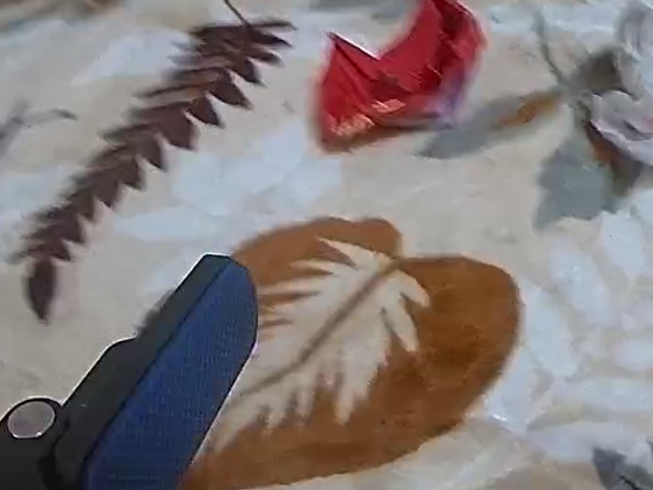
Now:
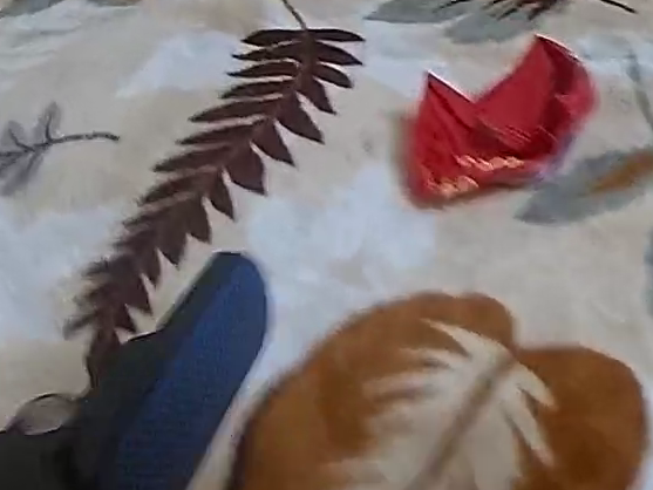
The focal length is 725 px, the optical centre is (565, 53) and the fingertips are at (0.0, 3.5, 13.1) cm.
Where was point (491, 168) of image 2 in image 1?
[389, 109]
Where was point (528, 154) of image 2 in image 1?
[419, 92]
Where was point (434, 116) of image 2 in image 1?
[339, 71]
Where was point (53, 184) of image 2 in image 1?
[18, 158]
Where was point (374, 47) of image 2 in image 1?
[304, 32]
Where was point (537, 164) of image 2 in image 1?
[433, 104]
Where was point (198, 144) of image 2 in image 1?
[140, 117]
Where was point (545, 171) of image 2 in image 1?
[444, 113]
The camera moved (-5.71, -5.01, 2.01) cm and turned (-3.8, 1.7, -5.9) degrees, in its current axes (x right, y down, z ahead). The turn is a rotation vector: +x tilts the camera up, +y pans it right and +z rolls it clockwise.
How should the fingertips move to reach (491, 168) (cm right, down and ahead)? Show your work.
Same point in image 1: (389, 109)
Lens distortion: small
With the camera's turn undone = (389, 109) rotated by (3.8, -1.7, 5.9) degrees = (364, 42)
Shift in x = 364 - 491 = -127 px
Pixels from centre = 364 - 565 = -201 px
Depth = (focal length * move right - pixels from centre * move ahead) / shift = (725 * (-5.71) - (-201) * 2.01) / (-127) = (-4139.75 - (-404.01)) / (-127) = -3735.74 / (-127) = 29.4 cm
Right of the camera = (x - centre x) * depth / focal length = (491 - 565) * 29.4 / 725 = -3.0 cm
Down from the camera = (y - centre y) * depth / focal length = (168 - 53) * 29.4 / 725 = 4.7 cm
From the fingertips = (right, down, depth) - fingertips = (-3.0, 4.7, 29.4) - (0.0, 3.5, 13.1) = (-3.0, 1.2, 16.3) cm
Is that point where the fingertips would close? no
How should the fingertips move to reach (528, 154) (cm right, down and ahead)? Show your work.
Same point in image 1: (419, 92)
Lens distortion: small
With the camera's turn undone = (419, 92) rotated by (3.8, -1.7, 5.9) degrees = (396, 28)
Shift in x = 396 - 528 = -132 px
Pixels from centre = 396 - 565 = -169 px
Depth = (focal length * move right - pixels from centre * move ahead) / shift = (725 * (-5.71) - (-169) * 2.01) / (-132) = (-4139.75 - (-339.69)) / (-132) = -3800.06 / (-132) = 28.8 cm
Right of the camera = (x - centre x) * depth / focal length = (528 - 565) * 28.8 / 725 = -1.5 cm
Down from the camera = (y - centre y) * depth / focal length = (154 - 53) * 28.8 / 725 = 4.0 cm
From the fingertips = (right, down, depth) - fingertips = (-1.5, 4.0, 28.8) - (0.0, 3.5, 13.1) = (-1.5, 0.5, 15.7) cm
Is that point where the fingertips would close? no
